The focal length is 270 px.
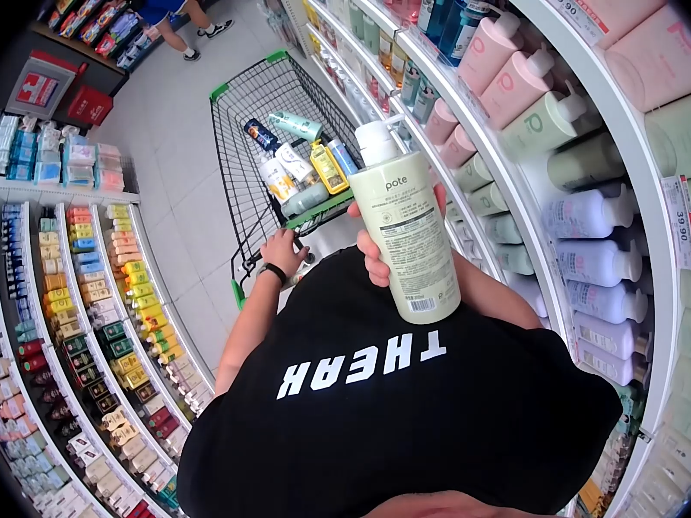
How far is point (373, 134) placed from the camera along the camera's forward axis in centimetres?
23.6

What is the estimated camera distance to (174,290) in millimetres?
1692

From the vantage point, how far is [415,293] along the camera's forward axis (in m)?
0.266

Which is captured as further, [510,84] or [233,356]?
[233,356]

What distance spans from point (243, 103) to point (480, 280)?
1145mm

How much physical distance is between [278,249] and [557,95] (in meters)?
0.647

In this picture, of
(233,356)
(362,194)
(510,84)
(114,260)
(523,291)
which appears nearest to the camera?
(362,194)

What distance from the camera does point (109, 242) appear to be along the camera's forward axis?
53.05 inches

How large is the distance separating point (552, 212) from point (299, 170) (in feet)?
3.029

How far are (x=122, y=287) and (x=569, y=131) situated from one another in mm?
2241

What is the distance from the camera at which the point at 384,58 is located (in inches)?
26.39

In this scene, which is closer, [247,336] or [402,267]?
[402,267]

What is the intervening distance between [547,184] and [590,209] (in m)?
0.165

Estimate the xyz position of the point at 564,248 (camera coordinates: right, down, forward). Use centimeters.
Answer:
(41.0, -2.2, 37.0)

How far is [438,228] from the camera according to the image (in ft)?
0.814

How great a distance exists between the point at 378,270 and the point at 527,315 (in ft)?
0.916

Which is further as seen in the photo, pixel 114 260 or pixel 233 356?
pixel 114 260

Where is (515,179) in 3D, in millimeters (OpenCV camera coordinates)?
(328, -157, 421)

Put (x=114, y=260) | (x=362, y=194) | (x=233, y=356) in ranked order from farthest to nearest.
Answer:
(x=114, y=260), (x=233, y=356), (x=362, y=194)

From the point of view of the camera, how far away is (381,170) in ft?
0.753

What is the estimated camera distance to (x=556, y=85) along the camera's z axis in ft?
0.779

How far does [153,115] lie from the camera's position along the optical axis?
1.617 metres

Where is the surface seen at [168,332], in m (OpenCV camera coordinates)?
(-1.262, 0.510, 1.525)
